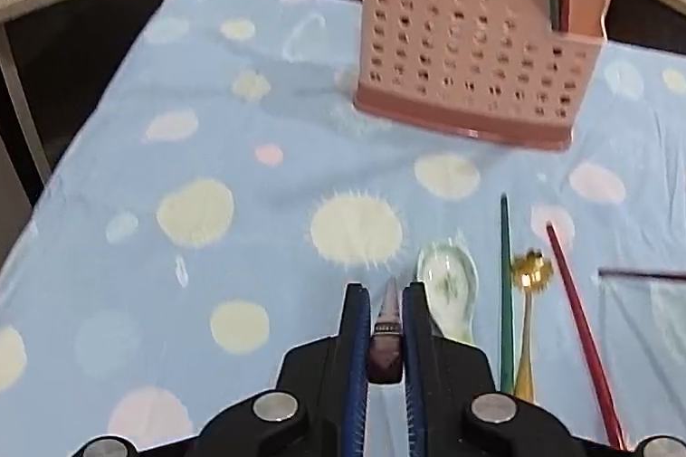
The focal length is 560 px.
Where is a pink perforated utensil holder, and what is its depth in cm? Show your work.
Location: (480, 42)
Edge pixels: (361, 26), (600, 49)
Span in the image = √((600 − 361)² + (49 − 26)²) = 240 px
True span ≈ 18.2 cm
Distance = focal length × true span ÷ span in the image = 560 × 18.2 ÷ 240 = 42.5 cm
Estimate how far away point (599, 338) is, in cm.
31.7
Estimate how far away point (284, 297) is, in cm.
32.0
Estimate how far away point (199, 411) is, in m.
0.257
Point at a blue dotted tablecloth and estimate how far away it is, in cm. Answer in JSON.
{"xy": [203, 290], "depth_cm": 31.3}
